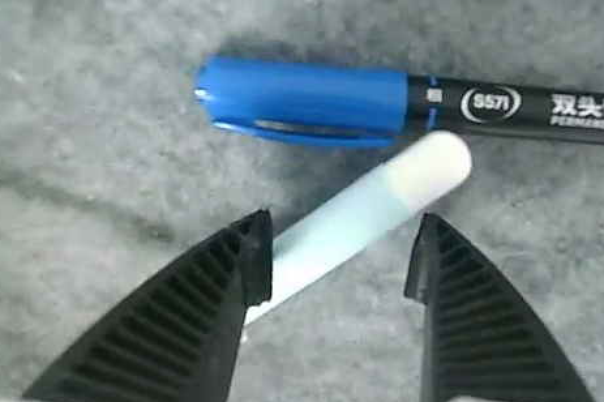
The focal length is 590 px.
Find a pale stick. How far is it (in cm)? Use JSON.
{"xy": [389, 195], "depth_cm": 12.1}
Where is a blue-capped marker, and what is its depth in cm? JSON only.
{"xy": [317, 99], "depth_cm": 11.9}
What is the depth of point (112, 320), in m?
0.10
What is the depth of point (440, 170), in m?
0.12
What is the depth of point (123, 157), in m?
0.13
